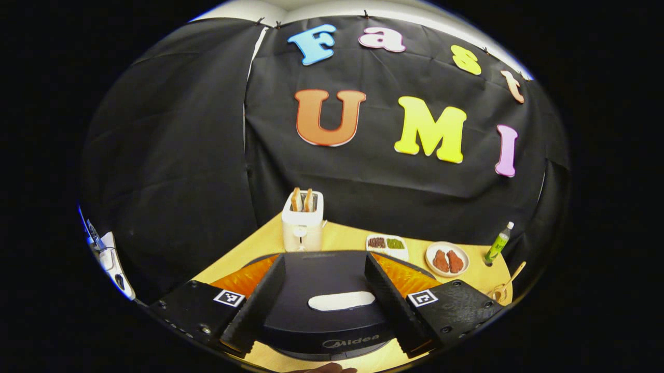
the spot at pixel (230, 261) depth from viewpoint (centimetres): 39.6
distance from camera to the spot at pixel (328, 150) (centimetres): 66.8
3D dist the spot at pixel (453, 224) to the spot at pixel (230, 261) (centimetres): 97.0
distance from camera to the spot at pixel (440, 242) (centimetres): 51.2
